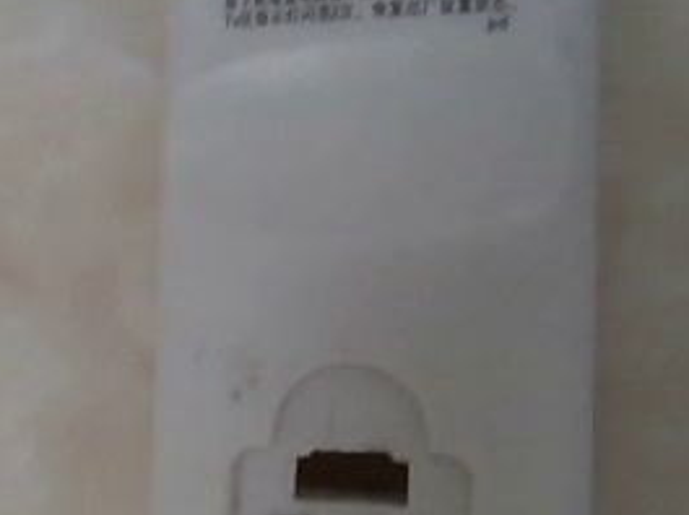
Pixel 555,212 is 17 mm above the work surface.
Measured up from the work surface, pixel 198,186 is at 18 mm.
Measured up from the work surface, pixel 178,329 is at 18 mm.
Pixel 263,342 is 19 mm above the work surface.
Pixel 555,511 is 17 mm above the work surface.
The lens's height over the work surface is 126 mm.
